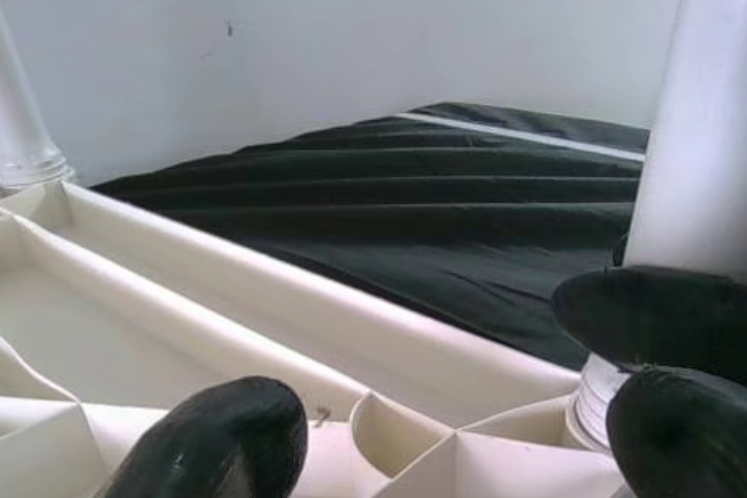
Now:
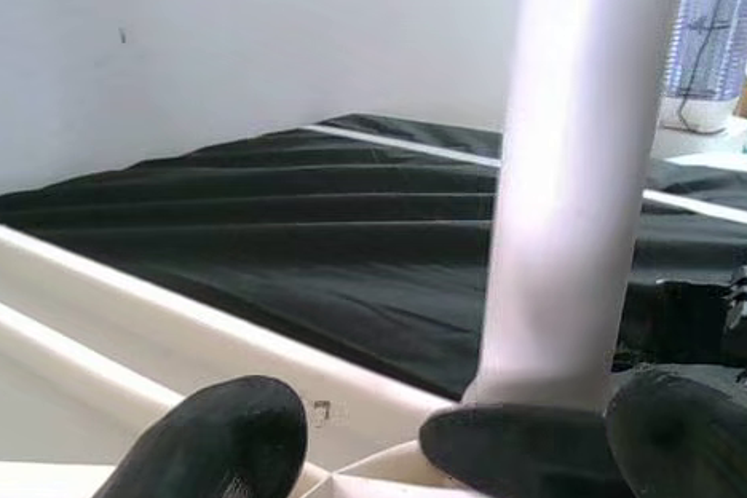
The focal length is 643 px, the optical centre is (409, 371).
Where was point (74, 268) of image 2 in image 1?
[194, 240]
